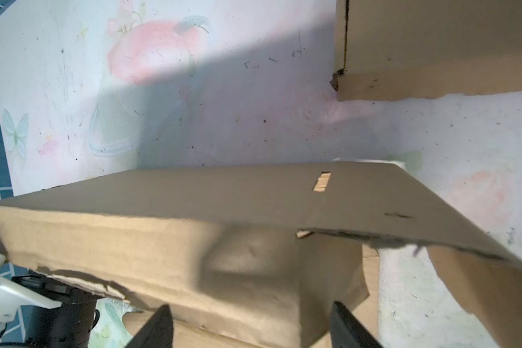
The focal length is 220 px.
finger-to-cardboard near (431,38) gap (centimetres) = 19
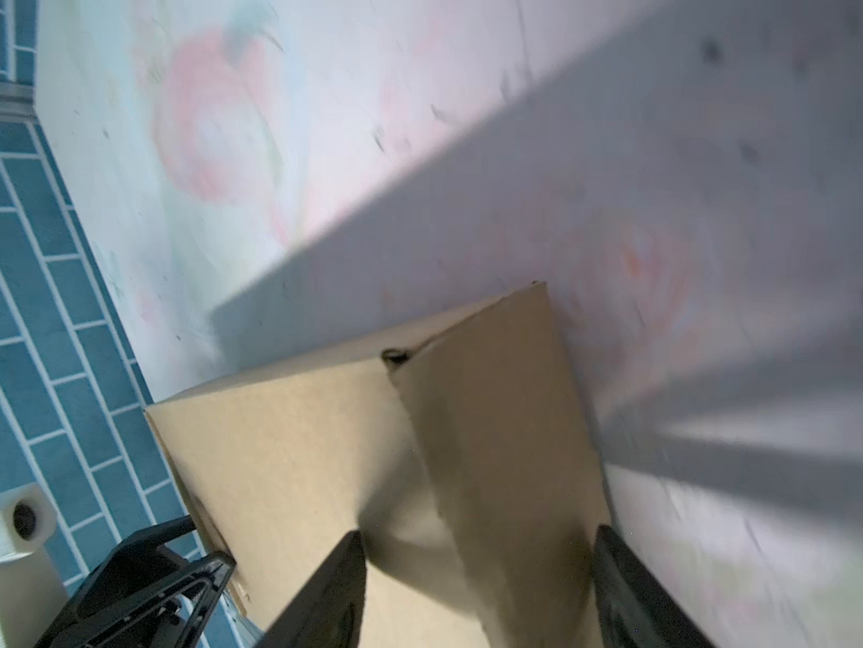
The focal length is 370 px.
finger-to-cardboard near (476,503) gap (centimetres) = 3
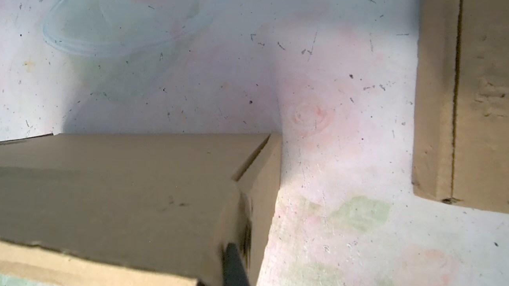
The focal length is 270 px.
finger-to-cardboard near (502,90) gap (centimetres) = 20
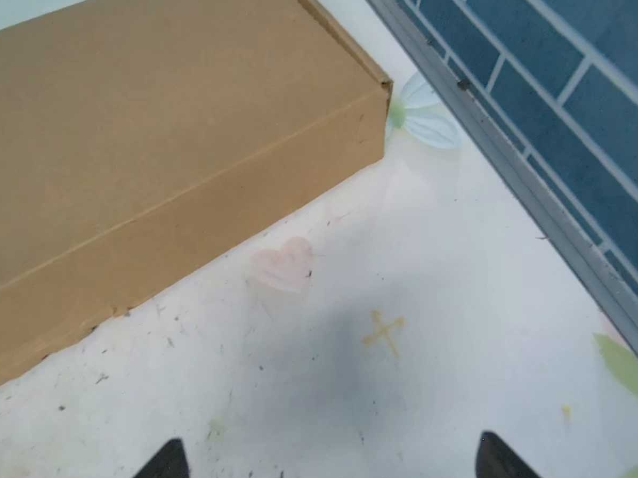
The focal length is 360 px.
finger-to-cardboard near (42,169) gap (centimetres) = 18
